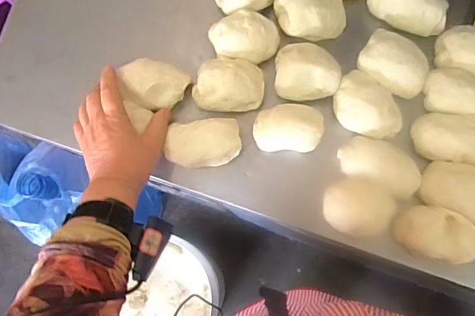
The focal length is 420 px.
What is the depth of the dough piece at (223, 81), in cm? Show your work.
Opposite edges: (191, 88), (264, 88)
Physical size ~ 8.6 cm
Size in pixels = 264 - 191 = 73 px
Depth = focal length * physical size / size in pixels = 420 * 8.6 / 73 = 49.5 cm
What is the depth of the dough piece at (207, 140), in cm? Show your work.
Opposite edges: (163, 149), (241, 138)
Physical size ~ 9.1 cm
Size in pixels = sqrt((241 - 163)**2 + (149 - 138)**2) = 79 px
Depth = focal length * physical size / size in pixels = 420 * 9.1 / 79 = 48.4 cm
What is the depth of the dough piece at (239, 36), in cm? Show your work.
Opposite edges: (207, 36), (280, 36)
Physical size ~ 8.6 cm
Size in pixels = 280 - 207 = 73 px
Depth = focal length * physical size / size in pixels = 420 * 8.6 / 73 = 49.5 cm
